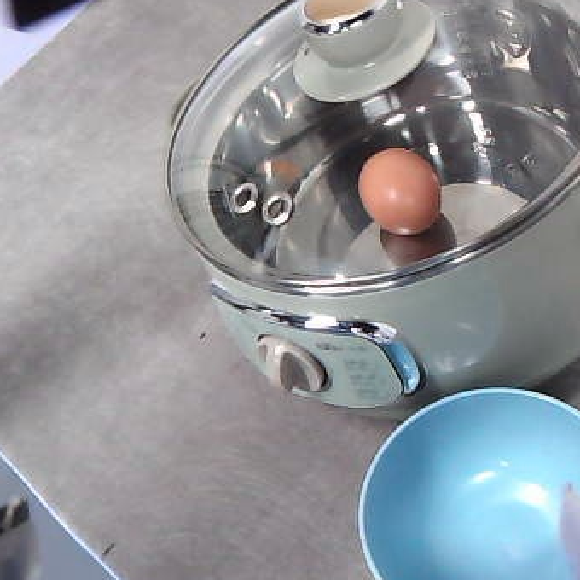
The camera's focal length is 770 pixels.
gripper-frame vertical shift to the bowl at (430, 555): Down 0.148 meters.
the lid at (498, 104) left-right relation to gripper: Right.
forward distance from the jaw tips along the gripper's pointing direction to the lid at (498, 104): 0.359 meters.
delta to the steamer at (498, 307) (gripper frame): Right 0.086 meters, down 0.024 meters and forward 0.213 meters.
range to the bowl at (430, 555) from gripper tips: 0.260 meters.
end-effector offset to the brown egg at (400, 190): Right 0.052 meters, up 0.013 meters and forward 0.315 meters.
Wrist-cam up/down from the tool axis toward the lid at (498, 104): Up.
